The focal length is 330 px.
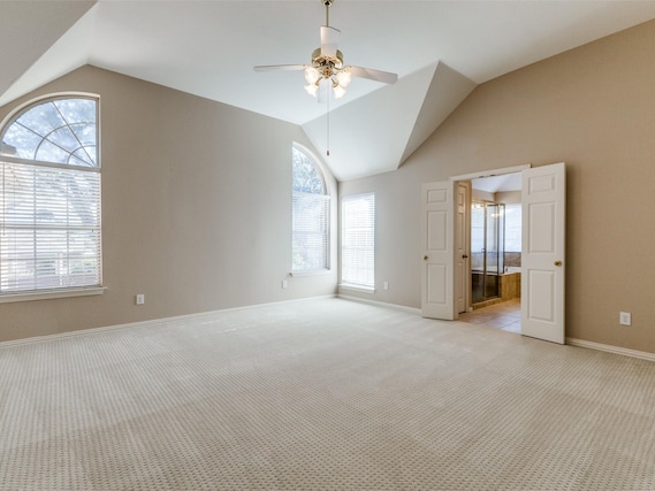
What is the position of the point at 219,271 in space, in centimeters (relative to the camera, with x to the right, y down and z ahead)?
(-172, 42, 528)

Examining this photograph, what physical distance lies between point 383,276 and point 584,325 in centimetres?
301

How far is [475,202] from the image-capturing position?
20.4ft

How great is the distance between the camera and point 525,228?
13.0 feet

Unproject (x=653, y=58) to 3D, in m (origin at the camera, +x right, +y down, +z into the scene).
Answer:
(3.24, -1.87, 3.10)

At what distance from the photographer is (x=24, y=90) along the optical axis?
3.70m

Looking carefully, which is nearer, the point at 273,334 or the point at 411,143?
the point at 273,334

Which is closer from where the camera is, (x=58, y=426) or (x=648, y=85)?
(x=58, y=426)

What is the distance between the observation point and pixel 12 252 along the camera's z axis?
12.5ft

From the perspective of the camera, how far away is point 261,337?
4077mm

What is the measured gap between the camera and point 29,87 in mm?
3720

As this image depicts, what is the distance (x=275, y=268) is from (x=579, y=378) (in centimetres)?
451

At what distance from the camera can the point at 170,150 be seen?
4.80 metres

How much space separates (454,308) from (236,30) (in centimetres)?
448

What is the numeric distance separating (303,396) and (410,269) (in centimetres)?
342

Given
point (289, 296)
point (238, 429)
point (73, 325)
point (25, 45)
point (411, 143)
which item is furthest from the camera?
point (289, 296)

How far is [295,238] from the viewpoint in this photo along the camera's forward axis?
6.31 m

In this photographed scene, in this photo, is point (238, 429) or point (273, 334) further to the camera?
point (273, 334)

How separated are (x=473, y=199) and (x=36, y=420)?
6.60m

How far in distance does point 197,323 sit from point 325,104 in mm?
3872

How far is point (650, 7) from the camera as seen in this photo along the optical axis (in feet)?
9.64

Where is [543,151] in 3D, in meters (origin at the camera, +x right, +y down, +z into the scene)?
(2.66, -1.16, 3.88)

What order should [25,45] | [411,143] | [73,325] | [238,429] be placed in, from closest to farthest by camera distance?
[238,429], [25,45], [73,325], [411,143]
